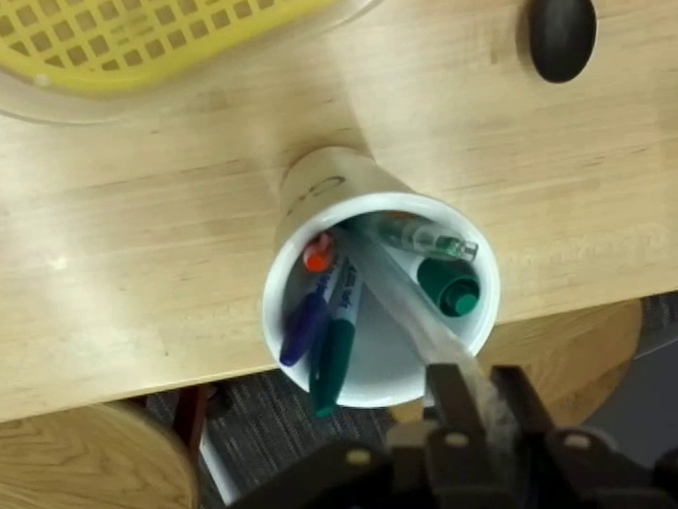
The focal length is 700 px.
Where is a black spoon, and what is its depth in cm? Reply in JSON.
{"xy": [556, 46], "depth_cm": 34.5}
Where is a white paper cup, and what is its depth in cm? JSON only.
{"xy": [382, 379], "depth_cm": 28.0}
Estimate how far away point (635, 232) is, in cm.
42.0
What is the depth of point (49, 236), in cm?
36.5
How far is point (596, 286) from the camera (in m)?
0.435
